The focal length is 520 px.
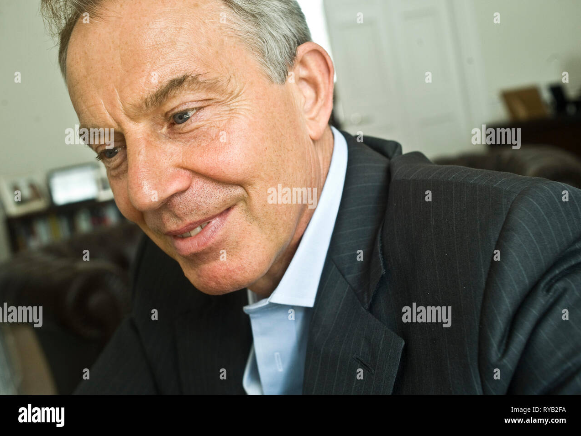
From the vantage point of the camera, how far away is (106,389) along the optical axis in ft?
3.58

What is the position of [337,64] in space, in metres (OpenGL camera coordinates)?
(0.42, 1.37, -4.68)

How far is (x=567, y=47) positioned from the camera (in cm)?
471

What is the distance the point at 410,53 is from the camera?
4.84 meters

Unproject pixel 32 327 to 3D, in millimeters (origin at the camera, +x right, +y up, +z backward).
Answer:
(-1338, -568, -2727)

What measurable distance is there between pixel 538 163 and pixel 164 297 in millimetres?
1304

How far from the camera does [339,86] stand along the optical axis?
4577mm

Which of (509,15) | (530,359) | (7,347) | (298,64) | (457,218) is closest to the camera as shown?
(530,359)

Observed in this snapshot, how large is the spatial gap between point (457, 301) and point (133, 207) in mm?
517

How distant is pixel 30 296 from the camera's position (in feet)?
7.12

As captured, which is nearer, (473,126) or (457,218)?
(457,218)

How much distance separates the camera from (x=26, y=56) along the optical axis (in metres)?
1.18

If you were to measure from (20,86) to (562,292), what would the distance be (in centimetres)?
220

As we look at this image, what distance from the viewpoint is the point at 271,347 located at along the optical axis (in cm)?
97

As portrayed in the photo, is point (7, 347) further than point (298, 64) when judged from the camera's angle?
Yes

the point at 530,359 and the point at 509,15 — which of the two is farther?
the point at 509,15

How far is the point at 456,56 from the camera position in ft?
16.2

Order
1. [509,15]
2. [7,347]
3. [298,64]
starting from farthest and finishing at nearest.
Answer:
[509,15], [7,347], [298,64]

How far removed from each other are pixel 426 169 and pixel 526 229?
218 mm

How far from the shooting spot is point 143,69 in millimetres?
724

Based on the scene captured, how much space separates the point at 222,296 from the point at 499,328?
0.62 metres

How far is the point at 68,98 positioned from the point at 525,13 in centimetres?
461

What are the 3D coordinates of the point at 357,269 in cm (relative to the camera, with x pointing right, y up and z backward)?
(11, -9, -87)
